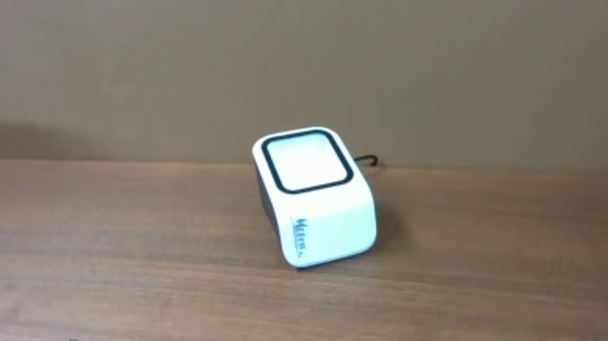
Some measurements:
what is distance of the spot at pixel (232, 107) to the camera Approximately 26.1 in.
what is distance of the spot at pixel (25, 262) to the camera Approximately 20.2 in.
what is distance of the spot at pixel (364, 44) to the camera Approximately 22.9 in.
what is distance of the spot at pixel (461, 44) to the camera Approximately 21.8 in.
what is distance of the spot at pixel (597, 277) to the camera Approximately 15.7 in.
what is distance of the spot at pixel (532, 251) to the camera Approximately 17.4 in.
